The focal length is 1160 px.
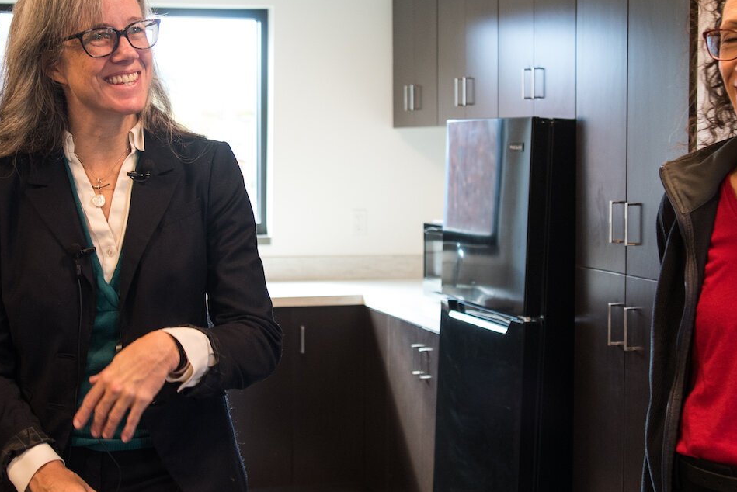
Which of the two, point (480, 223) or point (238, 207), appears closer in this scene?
point (238, 207)

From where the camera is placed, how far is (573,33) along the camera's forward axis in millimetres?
3468

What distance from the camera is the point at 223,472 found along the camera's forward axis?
59.3 inches

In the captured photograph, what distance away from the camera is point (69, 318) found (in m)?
1.47

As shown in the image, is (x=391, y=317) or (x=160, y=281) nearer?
(x=160, y=281)

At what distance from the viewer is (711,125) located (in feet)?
6.28

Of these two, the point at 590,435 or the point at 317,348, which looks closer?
the point at 590,435

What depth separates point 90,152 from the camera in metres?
1.59

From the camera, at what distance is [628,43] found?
9.35ft

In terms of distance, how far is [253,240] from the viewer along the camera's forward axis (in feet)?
5.20

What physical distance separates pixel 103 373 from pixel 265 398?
331 cm

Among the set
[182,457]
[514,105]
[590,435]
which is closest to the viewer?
[182,457]

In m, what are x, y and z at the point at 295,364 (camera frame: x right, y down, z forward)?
(-0.29, 0.48, 4.64)

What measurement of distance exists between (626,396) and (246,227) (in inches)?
60.6

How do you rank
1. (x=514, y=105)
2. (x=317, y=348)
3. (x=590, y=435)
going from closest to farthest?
(x=590, y=435) → (x=514, y=105) → (x=317, y=348)

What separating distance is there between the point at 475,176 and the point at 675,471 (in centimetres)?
180

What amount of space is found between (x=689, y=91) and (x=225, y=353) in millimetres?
1515

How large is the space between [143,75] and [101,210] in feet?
0.63

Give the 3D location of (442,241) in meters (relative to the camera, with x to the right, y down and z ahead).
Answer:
(0.26, -0.01, 4.03)

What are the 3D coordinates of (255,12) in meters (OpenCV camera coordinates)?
(-0.52, -1.07, 5.29)

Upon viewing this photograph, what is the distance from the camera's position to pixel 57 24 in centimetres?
155

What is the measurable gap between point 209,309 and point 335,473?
328 cm

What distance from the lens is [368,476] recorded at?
4777 mm
